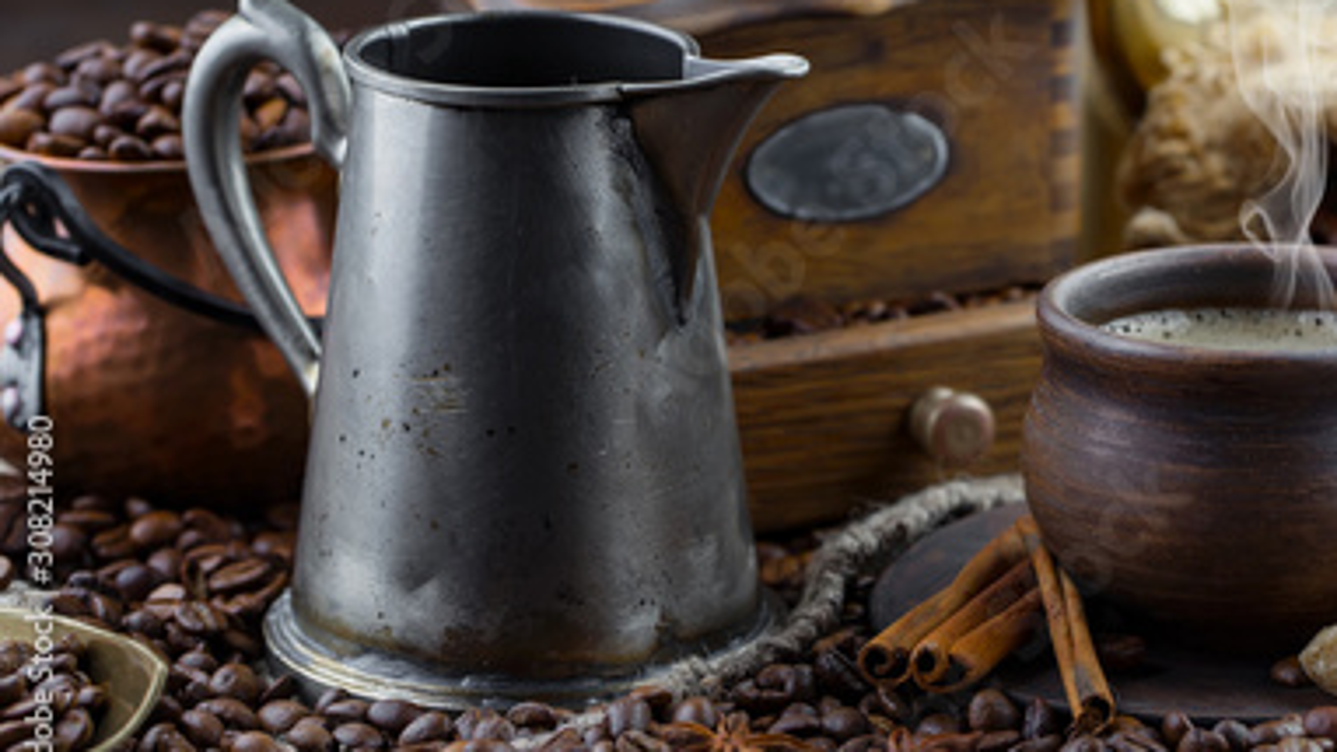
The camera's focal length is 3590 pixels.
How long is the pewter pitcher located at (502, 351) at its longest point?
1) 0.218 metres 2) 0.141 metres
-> 2
